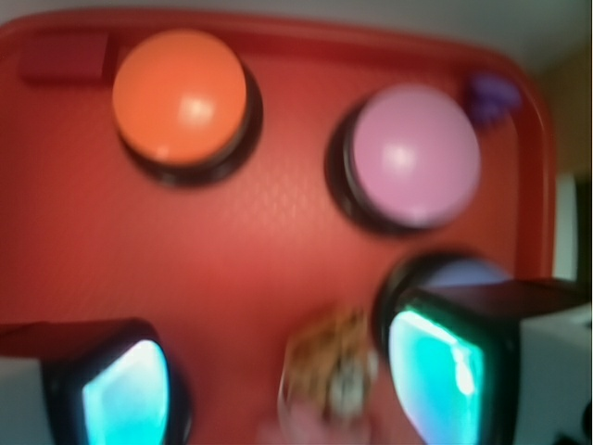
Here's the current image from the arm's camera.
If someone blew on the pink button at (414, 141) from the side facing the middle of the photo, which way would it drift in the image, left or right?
right
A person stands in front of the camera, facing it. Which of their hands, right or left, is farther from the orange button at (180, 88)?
left
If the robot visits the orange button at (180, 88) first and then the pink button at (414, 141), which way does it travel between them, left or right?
right
